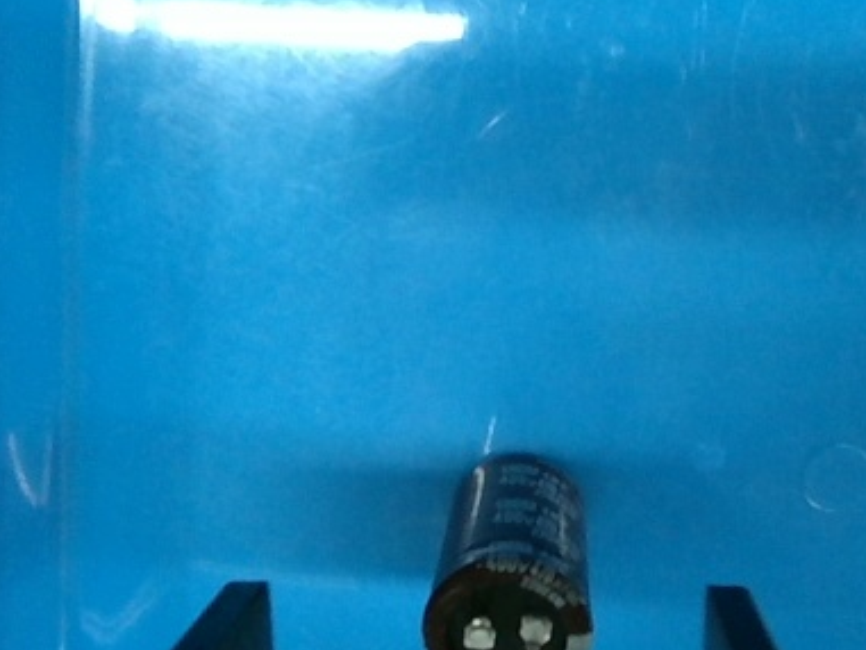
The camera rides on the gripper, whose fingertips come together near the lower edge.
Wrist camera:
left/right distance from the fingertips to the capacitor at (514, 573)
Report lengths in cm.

Right by 0.6 cm.

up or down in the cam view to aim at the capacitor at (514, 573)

Up.

